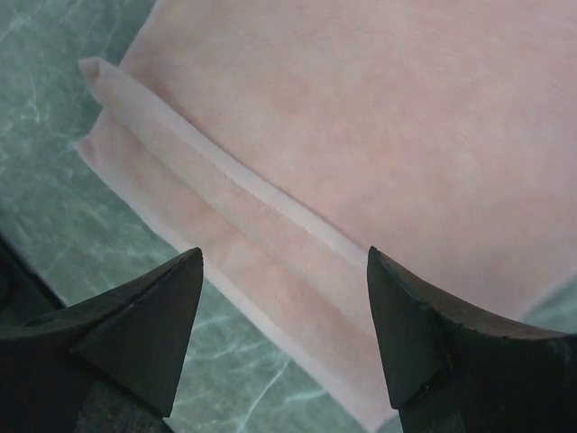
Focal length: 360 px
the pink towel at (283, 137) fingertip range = 13.5 centimetres
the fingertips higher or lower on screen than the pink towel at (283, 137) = lower
